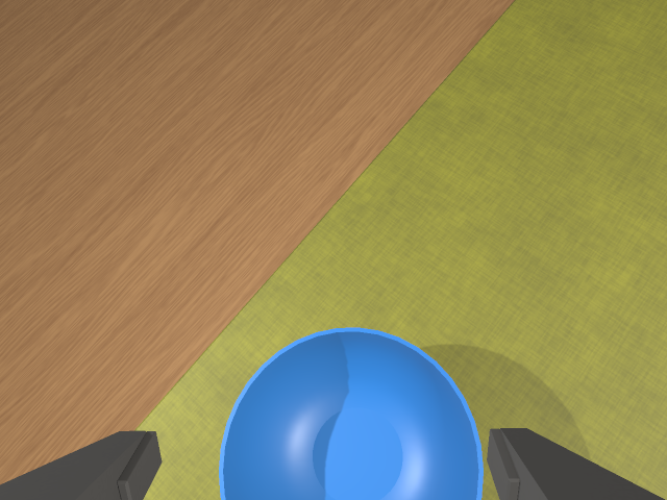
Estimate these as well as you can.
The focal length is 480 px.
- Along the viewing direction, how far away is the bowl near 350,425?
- The bowl near 350,425 sits about 38.1 cm away.
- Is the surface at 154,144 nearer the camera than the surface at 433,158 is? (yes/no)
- no
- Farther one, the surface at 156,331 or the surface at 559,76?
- That's the surface at 156,331.
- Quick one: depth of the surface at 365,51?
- 160.1 cm or so.
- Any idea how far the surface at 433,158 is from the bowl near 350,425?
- 25.3 cm or so.
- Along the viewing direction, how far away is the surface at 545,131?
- That's 45.2 cm.
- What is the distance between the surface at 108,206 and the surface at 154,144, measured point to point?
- My estimate is 24.6 cm.
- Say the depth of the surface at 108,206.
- It's 152.7 cm away.
